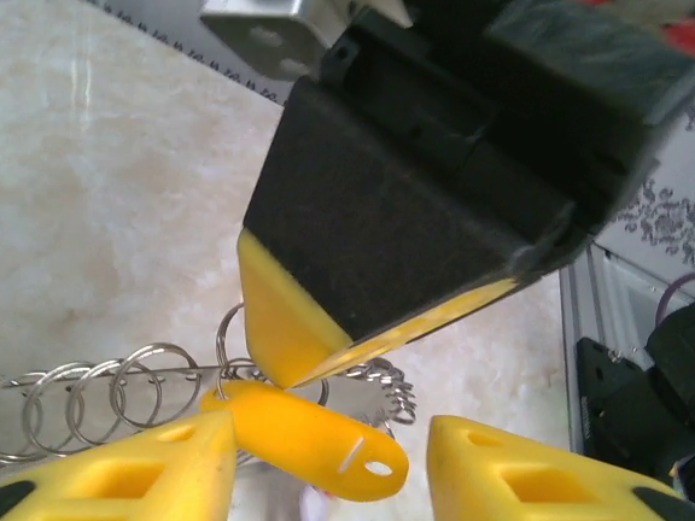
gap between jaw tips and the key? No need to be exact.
12 millimetres.
